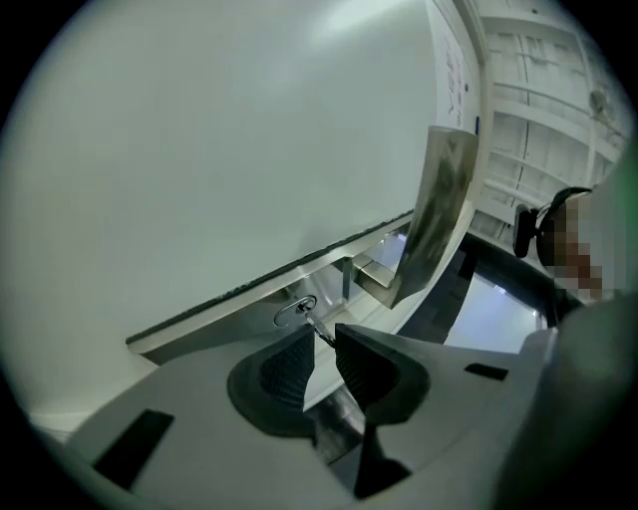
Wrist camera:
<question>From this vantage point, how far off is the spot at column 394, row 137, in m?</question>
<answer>0.105</answer>
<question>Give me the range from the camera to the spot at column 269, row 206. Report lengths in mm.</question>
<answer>76</answer>
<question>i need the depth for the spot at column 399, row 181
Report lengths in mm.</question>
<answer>137</answer>
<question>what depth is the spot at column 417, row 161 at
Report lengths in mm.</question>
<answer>143</answer>
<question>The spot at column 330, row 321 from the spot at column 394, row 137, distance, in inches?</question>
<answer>7.4</answer>
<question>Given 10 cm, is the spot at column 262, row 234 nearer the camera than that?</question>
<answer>Yep</answer>
